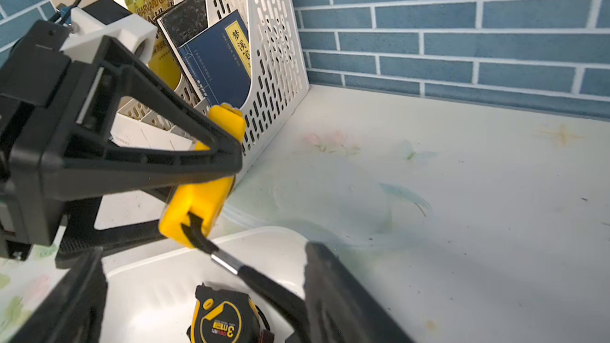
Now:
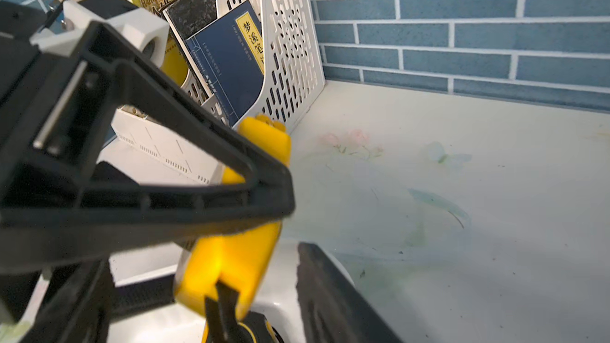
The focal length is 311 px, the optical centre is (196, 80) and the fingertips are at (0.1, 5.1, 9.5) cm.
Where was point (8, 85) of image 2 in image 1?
[55, 83]
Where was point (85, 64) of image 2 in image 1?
[102, 69]
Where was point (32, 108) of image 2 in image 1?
[73, 99]
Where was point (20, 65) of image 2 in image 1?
[60, 69]
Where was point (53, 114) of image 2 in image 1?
[86, 103]
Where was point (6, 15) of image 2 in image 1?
[44, 32]
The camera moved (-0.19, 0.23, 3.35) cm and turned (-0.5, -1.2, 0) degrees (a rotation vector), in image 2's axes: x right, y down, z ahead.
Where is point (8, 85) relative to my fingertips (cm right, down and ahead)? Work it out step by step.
Same point in image 1: (55, 83)
Lens distortion: small
Corrected for the turn = (55, 83) rotated by (0.5, 1.2, 0) degrees = (63, 80)
Parallax in x = 63 - 8 = 55 px
Pixels from centre = 63 - 196 = -133 px
Depth = (focal length * move right - pixels from centre * move ahead) / parallax = (311 * (-0.19) - (-133) * 3.35) / 55 = (-59.09 - (-445.55)) / 55 = 386.46 / 55 = 7.0 cm
Right of the camera = (x - centre x) * depth / focal length = (8 - 196) * 7.0 / 311 = -4.2 cm
Down from the camera = (y - centre y) * depth / focal length = (85 - 80) * 7.0 / 311 = 0.1 cm
From the fingertips = (right, down, depth) - fingertips = (-4.2, 0.1, 7.0) - (0.1, 5.1, 9.5) = (-4.3, -5.0, -2.5) cm
Between the fingers? no
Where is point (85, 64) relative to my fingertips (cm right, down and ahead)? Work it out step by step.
Same point in image 1: (102, 69)
Lens distortion: small
Corrected for the turn = (102, 69) rotated by (0.5, 1.2, 0) degrees = (109, 66)
Parallax in x = 109 - 85 = 24 px
Pixels from centre = 109 - 196 = -87 px
Depth = (focal length * move right - pixels from centre * move ahead) / parallax = (311 * (-0.19) - (-87) * 3.35) / 24 = (-59.09 - (-291.45)) / 24 = 232.36 / 24 = 9.7 cm
Right of the camera = (x - centre x) * depth / focal length = (85 - 196) * 9.7 / 311 = -3.5 cm
Down from the camera = (y - centre y) * depth / focal length = (64 - 80) * 9.7 / 311 = -0.5 cm
From the fingertips = (right, down, depth) - fingertips = (-3.5, -0.5, 9.7) - (0.1, 5.1, 9.5) = (-3.6, -5.6, 0.2) cm
Between the fingers? no
